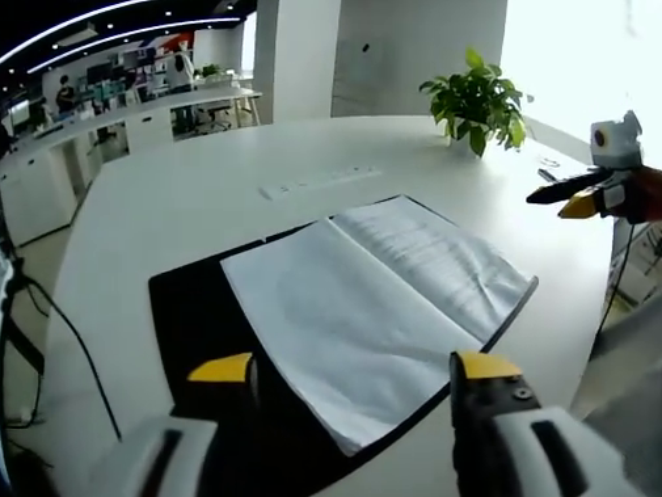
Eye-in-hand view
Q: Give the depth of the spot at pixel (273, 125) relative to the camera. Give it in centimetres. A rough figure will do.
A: 99 centimetres
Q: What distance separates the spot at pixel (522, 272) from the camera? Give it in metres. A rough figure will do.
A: 0.34 metres
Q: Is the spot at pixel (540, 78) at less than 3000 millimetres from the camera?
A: yes
